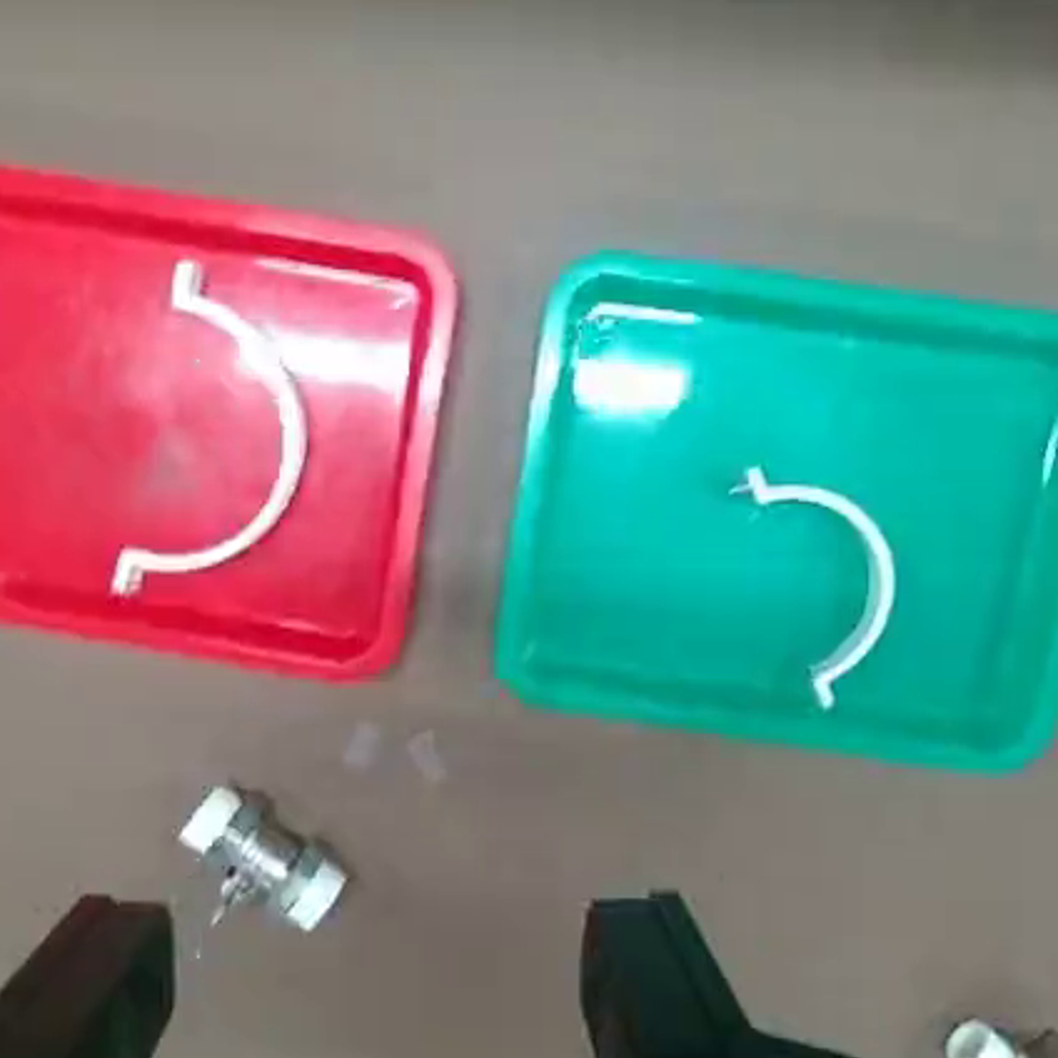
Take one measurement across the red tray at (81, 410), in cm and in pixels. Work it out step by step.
Actual size ≈ 25.9 cm
Opposite edges: (114, 638), (184, 197)
Apparent size = √((184 − 114)² + (638 − 197)²) = 447 px
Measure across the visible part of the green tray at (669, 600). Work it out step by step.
Actual size ≈ 26.0 cm
Opposite edges: (783, 740), (851, 286)
Apparent size = √((851 − 783)² + (740 − 286)²) = 459 px
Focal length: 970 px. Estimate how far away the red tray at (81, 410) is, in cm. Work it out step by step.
Distance = focal length × actual size ÷ apparent size = 970 × 25.9 ÷ 447 = 56.2 cm
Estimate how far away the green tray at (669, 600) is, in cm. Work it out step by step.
Distance = focal length × actual size ÷ apparent size = 970 × 26.0 ÷ 459 = 54.9 cm
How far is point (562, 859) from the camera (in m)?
0.62
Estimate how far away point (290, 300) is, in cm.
57.1
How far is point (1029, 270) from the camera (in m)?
0.55
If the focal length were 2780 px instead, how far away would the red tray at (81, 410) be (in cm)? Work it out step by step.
Distance = focal length × actual size ÷ apparent size = 2780 × 25.9 ÷ 447 = 161.1 cm
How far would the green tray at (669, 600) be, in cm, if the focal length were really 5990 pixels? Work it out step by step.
Distance = focal length × actual size ÷ apparent size = 5990 × 26.0 ÷ 459 = 339.3 cm
